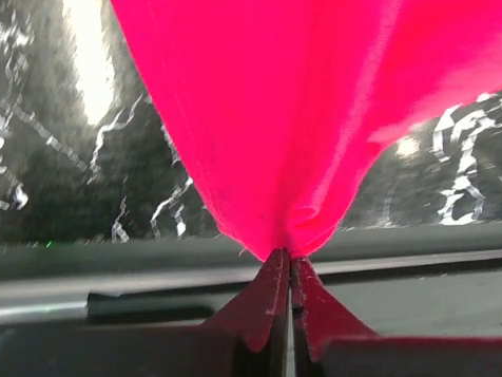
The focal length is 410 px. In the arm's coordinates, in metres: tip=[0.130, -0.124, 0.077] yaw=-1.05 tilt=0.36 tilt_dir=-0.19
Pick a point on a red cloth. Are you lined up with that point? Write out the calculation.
Red cloth: pixel (287, 61)
Spot straight below the gripper: (260, 167)
Offset right in the image ≈ 0.009 m
Offset up in the image ≈ 0.056 m
Image right, in the arm's axes = (cos(yaw), sin(yaw)) = (cos(-1.05), sin(-1.05)) = (0.498, -0.867)
Image up, in the arm's axes = (-sin(yaw), cos(yaw)) = (0.867, 0.498)
Move = offset right × image right + offset up × image up = 0.009 × (0.498, -0.867) + 0.056 × (0.867, 0.498) = (0.053, 0.020) m
Goal = tip + move = (0.130, -0.124) + (0.053, 0.020) = (0.183, -0.104) m
Distance to move = √(0.053² + 0.020²) = 0.057 m
Lined up (within 0.02 m)? 0.057 ≥ 0.02, so no
